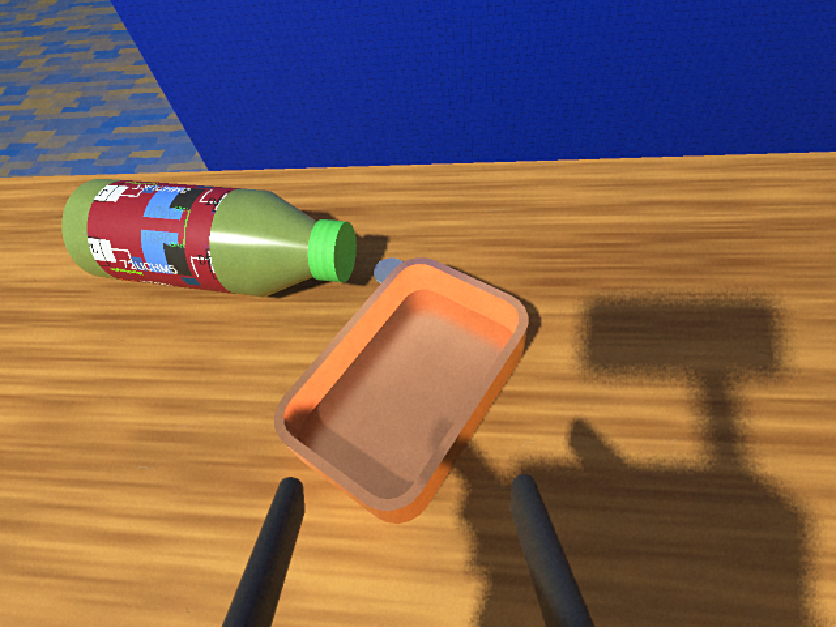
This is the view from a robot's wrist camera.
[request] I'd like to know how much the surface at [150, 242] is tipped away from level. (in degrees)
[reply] About 48 degrees.
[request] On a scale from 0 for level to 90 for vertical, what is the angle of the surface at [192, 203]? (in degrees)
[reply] About 2 degrees.
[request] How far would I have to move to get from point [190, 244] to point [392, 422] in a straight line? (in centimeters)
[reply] About 12.5 cm.
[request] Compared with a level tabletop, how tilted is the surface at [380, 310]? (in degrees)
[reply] About 90 degrees.
